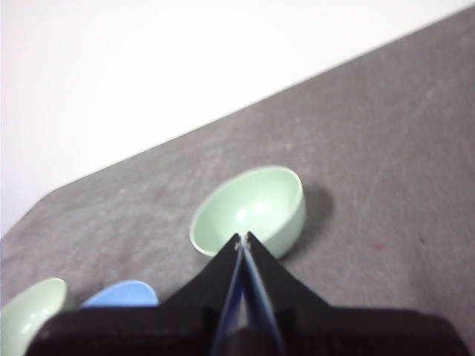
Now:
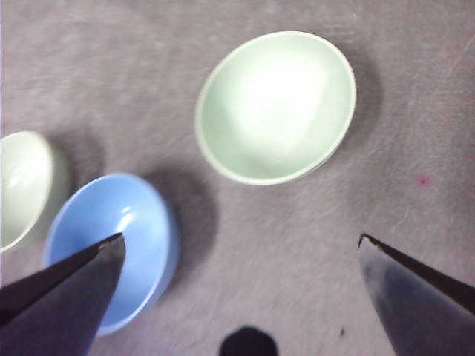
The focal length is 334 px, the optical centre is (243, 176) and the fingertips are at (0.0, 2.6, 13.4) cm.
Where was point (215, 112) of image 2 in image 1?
[208, 231]
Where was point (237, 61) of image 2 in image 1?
[223, 195]
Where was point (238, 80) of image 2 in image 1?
[225, 209]
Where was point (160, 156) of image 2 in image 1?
[160, 287]
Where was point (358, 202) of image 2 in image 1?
[331, 275]
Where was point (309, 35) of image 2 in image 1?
[273, 168]
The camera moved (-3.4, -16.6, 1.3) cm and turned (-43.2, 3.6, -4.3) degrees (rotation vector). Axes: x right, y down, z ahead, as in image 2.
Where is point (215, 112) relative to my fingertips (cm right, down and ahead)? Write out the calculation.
In image 1: (208, 231)
Lens distortion: small
Without the rotation = (208, 231) rotated by (43.2, -3.6, 4.3) degrees = (183, -54)
Parallax in y = -54 - 112 = -166 px
Pixels from centre = -54 - 176 = -230 px
Depth = (focal length * move down - pixels from centre * move ahead) / parallax = (334 * (-16.6) - (-230) * 1.3) / (-166) = (-5544.4 - (-299)) / (-166) = -5245.4 / (-166) = 31.6 cm
Right of the camera = (x - centre x) * depth / focal length = (215 - 243) * 31.6 / 334 = -2.6 cm
Down from the camera = (y - centre y) * depth / focal length = (112 - 176) * 31.6 / 334 = -6.1 cm
Offset = (right, down, depth) - fingertips = (-2.6, -6.1, 31.6) - (0.0, 2.6, 13.4) = (-2.6, -8.7, 18.2) cm
Between the fingers? no
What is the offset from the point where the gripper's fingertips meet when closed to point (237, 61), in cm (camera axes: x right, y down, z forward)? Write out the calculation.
In image 1: (223, 195)
Lens distortion: small
Without the rotation = (223, 195) rotated by (43.2, -3.6, 4.3) degrees = (201, -108)
Parallax in y = -108 - 61 = -169 px
Pixels from centre = -108 - 176 = -284 px
Depth = (focal length * move down - pixels from centre * move ahead) / parallax = (334 * (-16.6) - (-284) * 1.3) / (-169) = (-5544.4 - (-369.2)) / (-169) = -5175.2 / (-169) = 30.6 cm
Right of the camera = (x - centre x) * depth / focal length = (237 - 243) * 30.6 / 334 = -0.5 cm
Down from the camera = (y - centre y) * depth / focal length = (61 - 176) * 30.6 / 334 = -10.5 cm
Offset = (right, down, depth) - fingertips = (-0.5, -10.5, 30.6) - (0.0, 2.6, 13.4) = (-0.5, -13.1, 17.2) cm
Between the fingers? no
